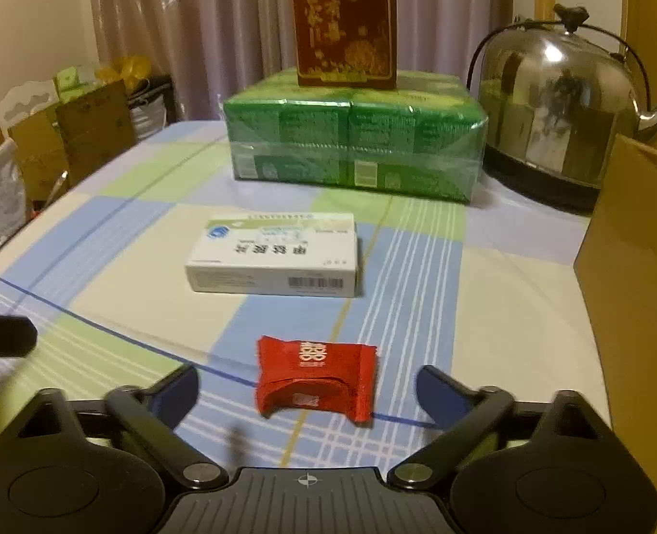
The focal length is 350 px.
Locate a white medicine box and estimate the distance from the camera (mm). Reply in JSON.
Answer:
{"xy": [276, 253], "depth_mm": 246}

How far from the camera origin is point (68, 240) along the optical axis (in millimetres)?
313

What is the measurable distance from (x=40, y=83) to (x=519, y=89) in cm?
154.9

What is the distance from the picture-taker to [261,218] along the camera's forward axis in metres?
0.28

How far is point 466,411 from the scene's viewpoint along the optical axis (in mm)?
92

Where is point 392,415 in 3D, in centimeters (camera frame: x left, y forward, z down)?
(-3.4, 17.8, 7.8)

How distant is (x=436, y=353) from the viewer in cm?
20.9

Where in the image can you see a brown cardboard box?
(646, 286)

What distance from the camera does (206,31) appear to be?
1.16 m

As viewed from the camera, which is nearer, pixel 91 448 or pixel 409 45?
pixel 91 448

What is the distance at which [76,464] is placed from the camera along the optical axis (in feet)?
0.15

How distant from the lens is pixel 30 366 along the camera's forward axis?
190 mm

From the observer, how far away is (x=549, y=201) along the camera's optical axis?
13.84 inches

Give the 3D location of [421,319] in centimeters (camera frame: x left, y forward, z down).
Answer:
(-6.1, 23.1, 3.4)

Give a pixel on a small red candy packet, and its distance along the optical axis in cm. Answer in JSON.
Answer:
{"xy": [315, 375], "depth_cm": 17.5}

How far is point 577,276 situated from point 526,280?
0.06 m

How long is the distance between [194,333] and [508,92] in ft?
1.31

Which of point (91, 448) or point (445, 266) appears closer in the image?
point (91, 448)

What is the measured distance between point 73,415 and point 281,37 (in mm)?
1388
